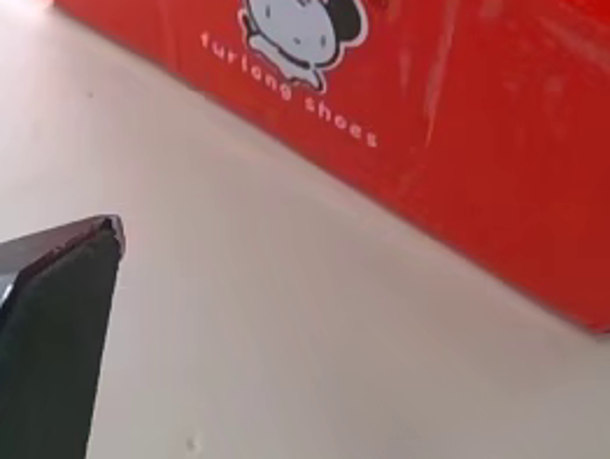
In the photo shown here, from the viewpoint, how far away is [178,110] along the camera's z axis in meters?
0.22

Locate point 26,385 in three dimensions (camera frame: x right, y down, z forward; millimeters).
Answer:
(-22, 12, 75)

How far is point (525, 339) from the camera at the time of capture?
0.18 m

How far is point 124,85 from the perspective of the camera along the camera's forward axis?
227 millimetres

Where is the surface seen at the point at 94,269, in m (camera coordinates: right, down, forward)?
(-0.021, 0.004, 0.094)

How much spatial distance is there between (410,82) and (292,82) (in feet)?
0.11

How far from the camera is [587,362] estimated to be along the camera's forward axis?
181 millimetres

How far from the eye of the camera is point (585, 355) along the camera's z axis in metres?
0.18

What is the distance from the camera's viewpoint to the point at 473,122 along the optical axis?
16.8 centimetres

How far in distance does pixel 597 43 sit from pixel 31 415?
10.2cm

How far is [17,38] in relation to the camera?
23.7 centimetres

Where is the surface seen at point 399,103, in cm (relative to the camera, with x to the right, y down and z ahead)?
(1.8, -2.4, 17.7)

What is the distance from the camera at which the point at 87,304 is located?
0.09 meters

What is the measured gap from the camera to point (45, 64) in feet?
0.76
